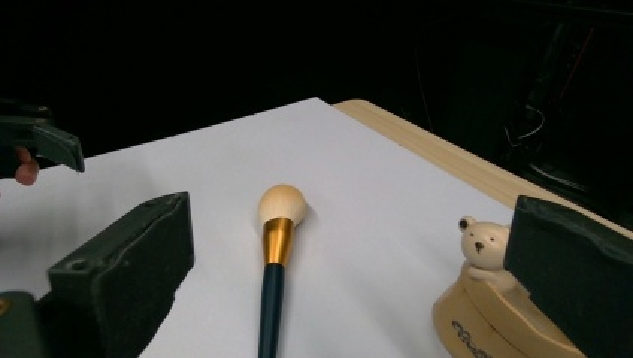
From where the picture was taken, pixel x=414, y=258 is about 28.4 centimetres away.
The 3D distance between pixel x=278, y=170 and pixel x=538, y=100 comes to 145.0 centimetres.
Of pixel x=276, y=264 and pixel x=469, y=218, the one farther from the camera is pixel x=276, y=264.
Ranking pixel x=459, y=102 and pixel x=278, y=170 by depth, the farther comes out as pixel x=459, y=102.
